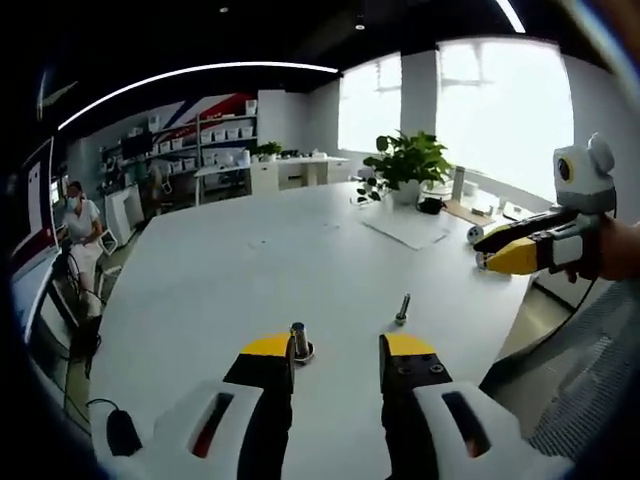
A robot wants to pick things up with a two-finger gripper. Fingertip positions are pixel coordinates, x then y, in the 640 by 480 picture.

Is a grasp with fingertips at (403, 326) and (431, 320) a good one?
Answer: No

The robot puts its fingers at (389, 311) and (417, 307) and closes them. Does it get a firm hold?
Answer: Yes

